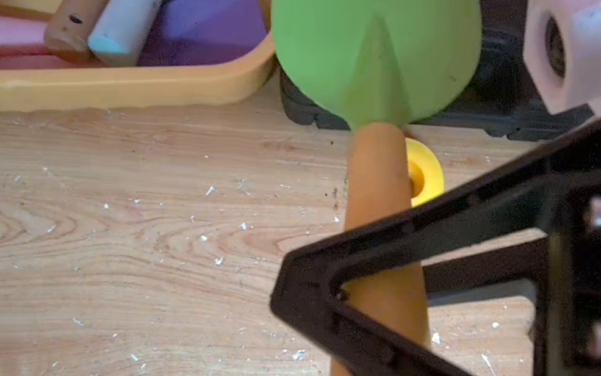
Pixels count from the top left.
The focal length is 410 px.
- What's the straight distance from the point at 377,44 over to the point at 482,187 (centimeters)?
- ~7.8 cm.
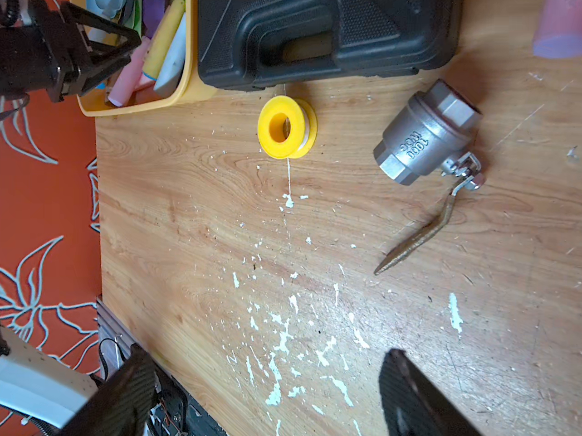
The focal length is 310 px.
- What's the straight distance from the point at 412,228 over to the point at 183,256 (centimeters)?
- ~35.8 cm.
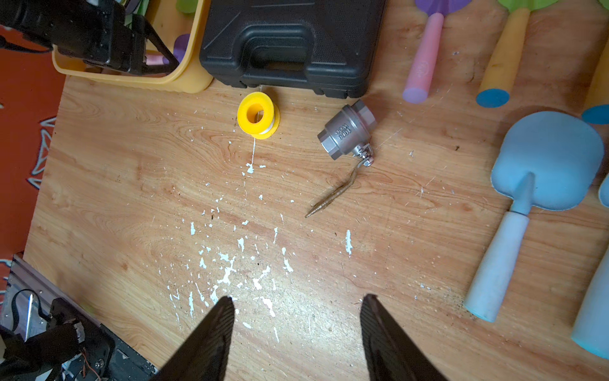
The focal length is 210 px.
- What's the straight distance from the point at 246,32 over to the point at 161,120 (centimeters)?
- ~24.1 cm.
